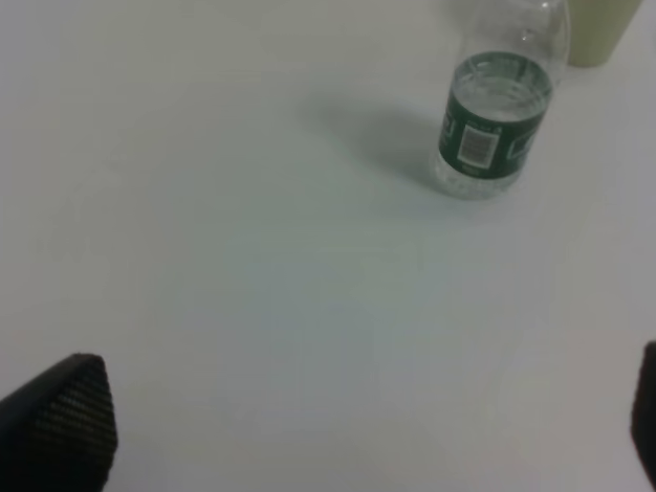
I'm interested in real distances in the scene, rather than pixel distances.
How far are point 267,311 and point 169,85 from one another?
0.228m

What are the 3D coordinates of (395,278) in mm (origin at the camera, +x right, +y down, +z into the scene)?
(41, 20, 388)

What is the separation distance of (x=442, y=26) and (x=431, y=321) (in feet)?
0.972

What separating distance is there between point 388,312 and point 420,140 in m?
0.151

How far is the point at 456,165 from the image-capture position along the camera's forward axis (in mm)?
420

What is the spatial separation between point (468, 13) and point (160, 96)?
0.277 meters

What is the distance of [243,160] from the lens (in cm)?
45.3

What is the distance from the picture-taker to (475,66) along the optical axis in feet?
1.212

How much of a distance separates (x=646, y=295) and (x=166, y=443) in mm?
283

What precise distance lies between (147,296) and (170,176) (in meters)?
0.100

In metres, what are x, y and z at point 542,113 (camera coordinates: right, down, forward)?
(0.129, -0.080, 0.386)

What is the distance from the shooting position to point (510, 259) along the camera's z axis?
1.302 ft

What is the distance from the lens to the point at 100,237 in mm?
410

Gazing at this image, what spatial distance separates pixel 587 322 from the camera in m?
0.368

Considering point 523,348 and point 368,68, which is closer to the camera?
point 523,348

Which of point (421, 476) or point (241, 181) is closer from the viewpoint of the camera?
point (421, 476)

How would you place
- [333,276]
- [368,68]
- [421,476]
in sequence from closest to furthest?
[421,476]
[333,276]
[368,68]

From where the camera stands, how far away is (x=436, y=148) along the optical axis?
0.437m

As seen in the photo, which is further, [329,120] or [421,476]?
[329,120]

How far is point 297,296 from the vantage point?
38.1 centimetres

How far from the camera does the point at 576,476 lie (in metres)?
0.314

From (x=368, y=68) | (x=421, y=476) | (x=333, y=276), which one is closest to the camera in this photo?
(x=421, y=476)

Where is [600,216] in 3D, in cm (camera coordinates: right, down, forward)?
(17.7, -1.9, 41.7)
